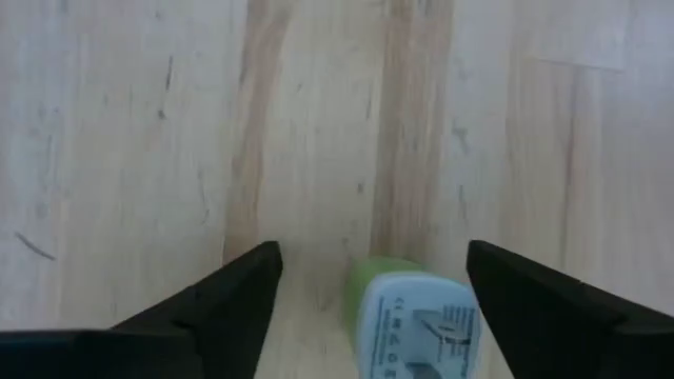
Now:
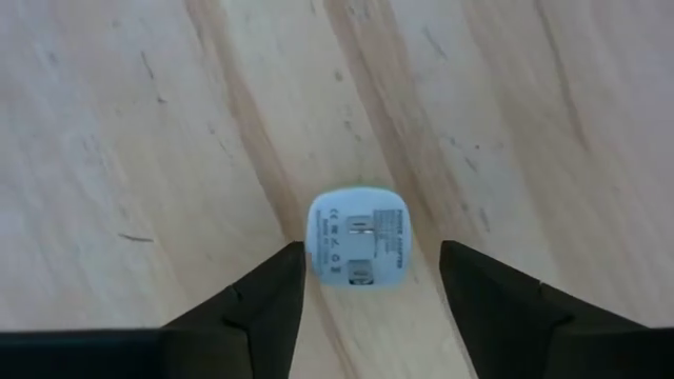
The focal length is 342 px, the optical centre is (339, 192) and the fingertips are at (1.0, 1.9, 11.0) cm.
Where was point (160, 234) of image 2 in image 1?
[68, 253]
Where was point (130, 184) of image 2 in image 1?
[66, 184]
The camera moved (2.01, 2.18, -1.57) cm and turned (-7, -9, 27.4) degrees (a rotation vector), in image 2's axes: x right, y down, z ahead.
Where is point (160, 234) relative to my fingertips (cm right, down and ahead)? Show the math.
Match in image 1: (68, 253)
Lens distortion: small
With the camera's turn undone = (68, 253) rotated by (7, 9, -27.4) degrees = (192, 300)
Parallax in y = 300 − 234 = 66 px
Pixels from centre = 300 − 192 = 108 px
Depth = (focal length × move down − pixels from centre × move ahead) ÷ parallax = (342 × 2.18 − 108 × (-1.57)) ÷ 66 = (745.56 − (-169.56)) ÷ 66 = 915.12 ÷ 66 = 13.9 cm
Right of the camera = (x − centre x) × depth ÷ focal length = (160 − 339) × 13.9 ÷ 342 = -7.3 cm
Down from the camera = (y − centre y) × depth ÷ focal length = (234 − 192) × 13.9 ÷ 342 = 1.7 cm
From the fingertips = (right, down, depth) − fingertips = (-7.3, 1.7, 13.9) − (1.0, 1.9, 11.0) = (-8.3, -0.2, 2.9) cm
Is that point where the fingertips would close? no
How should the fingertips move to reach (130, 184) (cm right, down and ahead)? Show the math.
Match in image 1: (66, 184)
Lens distortion: small
With the camera's turn undone = (66, 184) rotated by (7, 9, -27.4) degrees = (159, 248)
Parallax in y = 248 − 184 = 64 px
Pixels from centre = 248 − 192 = 56 px
Depth = (focal length × move down − pixels from centre × move ahead) ÷ parallax = (342 × 2.18 − 56 × (-1.57)) ÷ 64 = (745.56 − (-87.92)) ÷ 64 = 833.48 ÷ 64 = 13.0 cm
Right of the camera ≈ -8.1 cm
Down from the camera ≈ -0.3 cm
From the fingertips = (right, down, depth) − fingertips = (-8.1, -0.3, 13.0) − (1.0, 1.9, 11.0) = (-9.1, -2.2, 2.0) cm
Is that point where the fingertips would close? no
